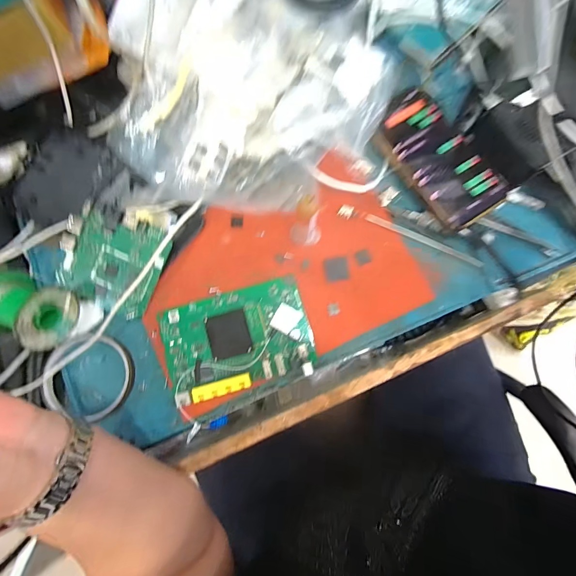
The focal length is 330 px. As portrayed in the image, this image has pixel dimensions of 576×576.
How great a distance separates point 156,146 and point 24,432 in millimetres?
258

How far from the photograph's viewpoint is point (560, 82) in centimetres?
37.8

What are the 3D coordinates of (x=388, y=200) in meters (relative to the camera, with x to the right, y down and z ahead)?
(0.112, -0.097, 0.366)

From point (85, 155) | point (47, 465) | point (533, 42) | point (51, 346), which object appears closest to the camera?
point (47, 465)

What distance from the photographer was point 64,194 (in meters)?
0.37

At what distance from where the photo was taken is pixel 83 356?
0.35m

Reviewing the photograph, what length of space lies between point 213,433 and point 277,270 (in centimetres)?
23.5

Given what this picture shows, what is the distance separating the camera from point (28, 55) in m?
0.32

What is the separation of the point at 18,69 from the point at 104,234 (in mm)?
179

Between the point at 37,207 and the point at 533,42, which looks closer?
the point at 533,42

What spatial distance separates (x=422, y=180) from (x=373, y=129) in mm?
75

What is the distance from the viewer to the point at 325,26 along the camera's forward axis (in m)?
0.36

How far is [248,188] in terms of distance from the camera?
0.34 metres

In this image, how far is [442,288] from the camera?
34.6 centimetres

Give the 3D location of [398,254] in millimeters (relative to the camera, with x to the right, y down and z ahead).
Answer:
(117, -35, 349)

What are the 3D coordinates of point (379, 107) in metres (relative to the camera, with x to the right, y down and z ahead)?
(0.096, -0.188, 0.346)

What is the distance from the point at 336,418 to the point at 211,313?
284 mm

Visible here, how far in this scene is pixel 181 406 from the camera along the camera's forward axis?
1.055ft

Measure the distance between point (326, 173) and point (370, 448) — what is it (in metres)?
0.39

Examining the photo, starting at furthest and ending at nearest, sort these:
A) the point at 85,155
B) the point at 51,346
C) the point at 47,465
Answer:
the point at 85,155 > the point at 51,346 > the point at 47,465

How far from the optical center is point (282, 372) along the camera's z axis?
32.1 centimetres

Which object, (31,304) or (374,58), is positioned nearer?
(31,304)

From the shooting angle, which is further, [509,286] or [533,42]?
[509,286]
